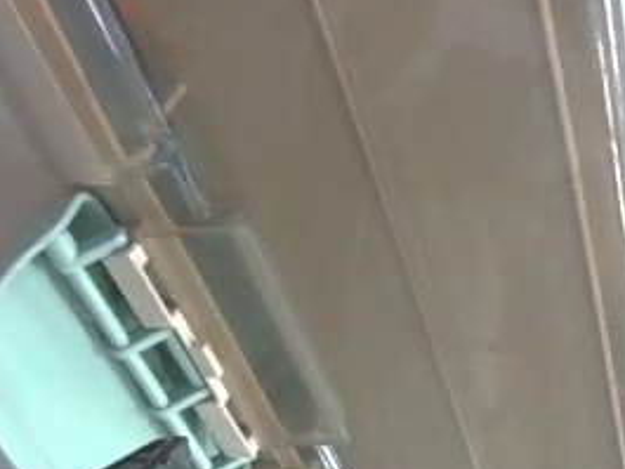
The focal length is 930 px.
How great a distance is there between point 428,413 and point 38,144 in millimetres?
107

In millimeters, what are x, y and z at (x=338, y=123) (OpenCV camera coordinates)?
(5, -21, 184)

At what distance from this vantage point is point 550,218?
7.07 inches

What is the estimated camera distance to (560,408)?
0.209m

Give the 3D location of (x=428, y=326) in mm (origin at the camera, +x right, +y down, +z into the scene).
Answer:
(26, 21, 208)

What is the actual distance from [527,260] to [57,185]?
3.98 inches

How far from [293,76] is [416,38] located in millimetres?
26

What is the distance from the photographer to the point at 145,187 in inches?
7.95

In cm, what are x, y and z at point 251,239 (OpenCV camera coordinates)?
(-1.3, 0.2, 20.6)

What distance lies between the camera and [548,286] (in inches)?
7.48

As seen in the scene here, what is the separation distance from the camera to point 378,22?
0.168 meters

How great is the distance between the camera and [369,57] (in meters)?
0.173

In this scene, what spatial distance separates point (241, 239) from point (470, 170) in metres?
0.054

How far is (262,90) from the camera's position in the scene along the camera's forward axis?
0.184 meters

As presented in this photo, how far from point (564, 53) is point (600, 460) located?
0.106 m

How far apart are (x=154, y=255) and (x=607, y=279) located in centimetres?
9.9

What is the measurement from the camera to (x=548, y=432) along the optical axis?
216 millimetres

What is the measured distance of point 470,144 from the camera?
176mm
